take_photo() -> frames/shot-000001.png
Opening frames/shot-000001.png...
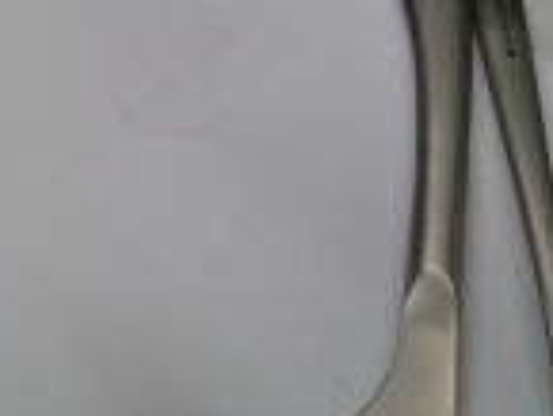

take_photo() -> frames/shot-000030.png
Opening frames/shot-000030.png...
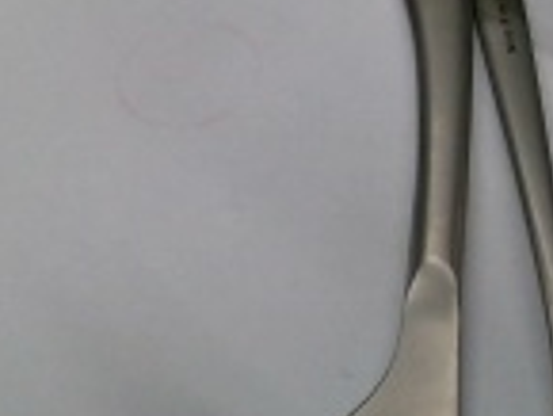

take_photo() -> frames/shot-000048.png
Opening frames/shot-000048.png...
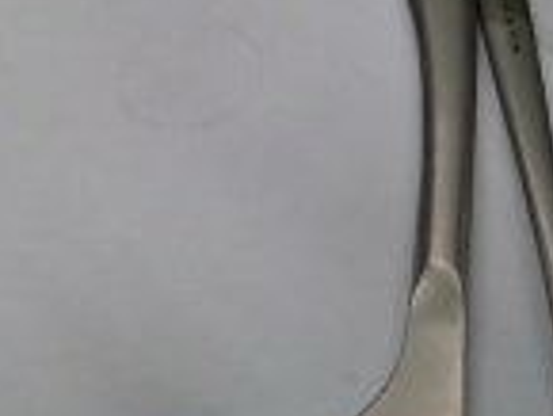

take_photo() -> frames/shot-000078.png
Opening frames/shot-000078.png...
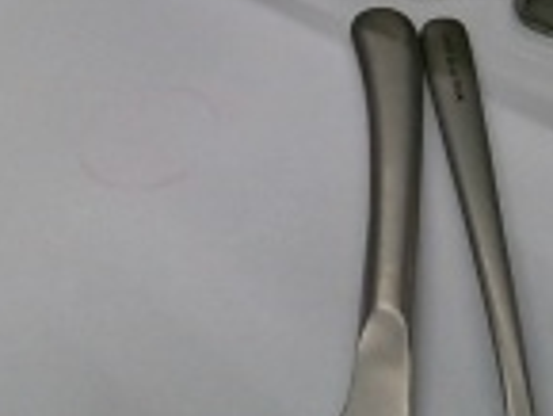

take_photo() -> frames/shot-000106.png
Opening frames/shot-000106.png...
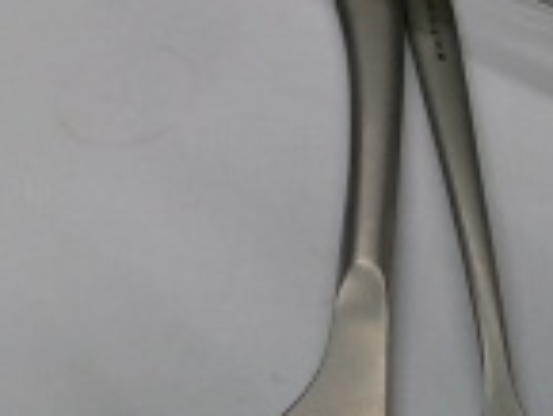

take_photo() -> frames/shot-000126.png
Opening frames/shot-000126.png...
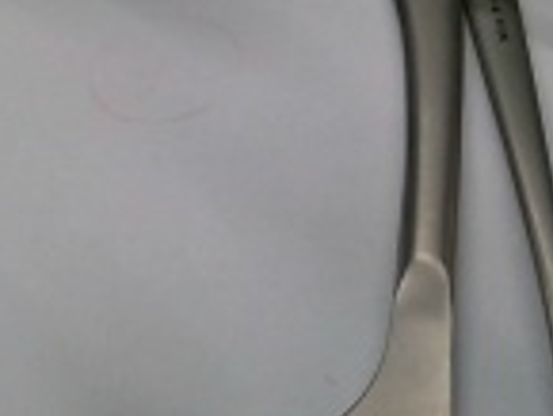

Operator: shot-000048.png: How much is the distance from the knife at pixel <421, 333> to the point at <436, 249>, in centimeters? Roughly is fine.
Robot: 2 cm
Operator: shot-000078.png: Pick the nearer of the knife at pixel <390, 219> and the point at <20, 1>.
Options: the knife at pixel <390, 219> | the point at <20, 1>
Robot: the knife at pixel <390, 219>
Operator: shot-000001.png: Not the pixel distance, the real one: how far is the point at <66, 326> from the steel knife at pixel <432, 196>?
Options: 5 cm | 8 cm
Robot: 8 cm
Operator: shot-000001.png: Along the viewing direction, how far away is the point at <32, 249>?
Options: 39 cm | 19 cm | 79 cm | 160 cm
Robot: 19 cm
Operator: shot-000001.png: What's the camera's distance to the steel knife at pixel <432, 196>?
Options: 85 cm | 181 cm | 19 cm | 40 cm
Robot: 19 cm
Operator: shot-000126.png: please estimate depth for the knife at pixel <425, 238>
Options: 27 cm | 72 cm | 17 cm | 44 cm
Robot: 17 cm
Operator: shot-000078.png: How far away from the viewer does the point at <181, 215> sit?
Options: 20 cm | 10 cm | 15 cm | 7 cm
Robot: 20 cm
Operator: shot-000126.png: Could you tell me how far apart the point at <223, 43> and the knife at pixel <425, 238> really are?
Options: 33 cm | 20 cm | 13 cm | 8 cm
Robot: 8 cm
